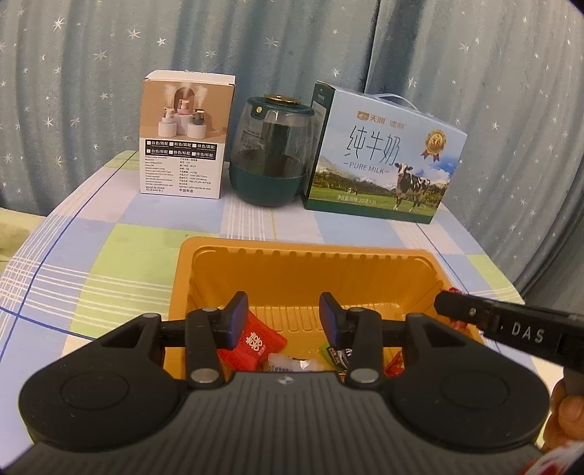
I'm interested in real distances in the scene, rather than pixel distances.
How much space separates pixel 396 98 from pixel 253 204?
0.325 meters

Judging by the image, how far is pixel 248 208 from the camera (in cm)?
42.7

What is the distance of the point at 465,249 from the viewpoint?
463mm

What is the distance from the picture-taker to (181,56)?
468 millimetres

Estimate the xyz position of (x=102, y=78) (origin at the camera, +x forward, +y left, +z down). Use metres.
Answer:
(0.457, 0.429, -0.358)

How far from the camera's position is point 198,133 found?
36.1 cm

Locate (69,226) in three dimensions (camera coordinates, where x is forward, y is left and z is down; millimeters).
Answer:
(294, 302, -7)

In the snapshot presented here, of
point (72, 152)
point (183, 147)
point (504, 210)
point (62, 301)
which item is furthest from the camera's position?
point (504, 210)

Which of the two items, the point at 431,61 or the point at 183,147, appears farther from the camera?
the point at 431,61

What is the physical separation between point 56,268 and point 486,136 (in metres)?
0.984

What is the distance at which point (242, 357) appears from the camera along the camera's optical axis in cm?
19.5

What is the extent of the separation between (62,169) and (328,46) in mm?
732

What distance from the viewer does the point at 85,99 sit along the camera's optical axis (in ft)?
1.564

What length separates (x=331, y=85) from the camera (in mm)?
373

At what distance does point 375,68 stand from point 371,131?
0.211 meters

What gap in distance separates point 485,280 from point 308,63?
0.540 m

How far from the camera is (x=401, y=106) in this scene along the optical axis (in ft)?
1.294

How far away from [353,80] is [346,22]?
124 mm

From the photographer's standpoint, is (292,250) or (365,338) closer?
(365,338)

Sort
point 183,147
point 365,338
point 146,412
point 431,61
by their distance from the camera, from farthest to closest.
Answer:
point 431,61, point 183,147, point 365,338, point 146,412

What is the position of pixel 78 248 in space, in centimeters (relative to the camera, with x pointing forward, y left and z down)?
(27.1, 26.0, 2.2)

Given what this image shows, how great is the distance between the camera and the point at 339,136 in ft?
1.279

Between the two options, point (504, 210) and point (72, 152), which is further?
point (504, 210)
